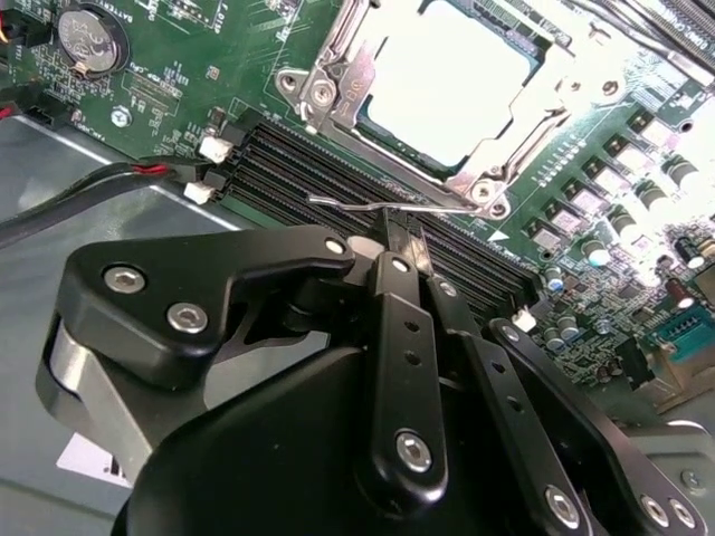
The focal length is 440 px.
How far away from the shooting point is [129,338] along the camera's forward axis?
0.223ft

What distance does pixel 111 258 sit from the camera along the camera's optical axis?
77mm

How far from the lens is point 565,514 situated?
0.064 metres

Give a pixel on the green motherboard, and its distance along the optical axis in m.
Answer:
(168, 101), 0.167 m

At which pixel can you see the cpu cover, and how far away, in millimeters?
[323,89], 152 millimeters

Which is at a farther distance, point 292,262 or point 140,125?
point 140,125

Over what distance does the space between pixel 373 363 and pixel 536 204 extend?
0.403 ft

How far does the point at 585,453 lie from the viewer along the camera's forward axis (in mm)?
93

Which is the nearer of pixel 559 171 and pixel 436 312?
pixel 436 312

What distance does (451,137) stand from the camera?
0.508ft

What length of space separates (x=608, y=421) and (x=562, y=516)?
0.046 meters

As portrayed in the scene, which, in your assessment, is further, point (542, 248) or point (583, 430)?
point (542, 248)

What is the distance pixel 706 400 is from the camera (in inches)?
7.27

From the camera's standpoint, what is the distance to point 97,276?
0.072 metres

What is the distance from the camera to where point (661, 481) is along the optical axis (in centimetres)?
8.7

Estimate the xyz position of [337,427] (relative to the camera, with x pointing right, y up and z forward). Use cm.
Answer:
(-0.3, -2.6, 7.1)

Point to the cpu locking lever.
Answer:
[342,204]

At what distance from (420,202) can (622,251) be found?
0.288ft

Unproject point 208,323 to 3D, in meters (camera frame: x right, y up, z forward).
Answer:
(-0.025, -0.010, 0.075)

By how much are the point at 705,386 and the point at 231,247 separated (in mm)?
206
